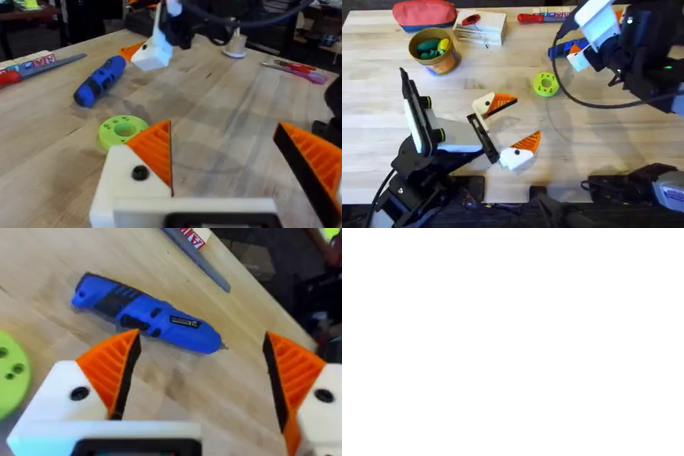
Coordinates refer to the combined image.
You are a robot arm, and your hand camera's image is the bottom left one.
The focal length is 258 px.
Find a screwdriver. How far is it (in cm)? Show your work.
Position in the image: (144, 314)
Endpoints: (75, 287), (223, 342)
Span in the image = sqrt((223 - 75)^2 + (342 - 287)^2) = 158 px
Real span: about 20.1 cm
Distance = focal length * real span / span in the image = 258 * 20.1 / 158 = 32.8 cm
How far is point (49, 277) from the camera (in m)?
0.281
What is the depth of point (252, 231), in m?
2.372
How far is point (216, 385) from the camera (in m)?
0.392
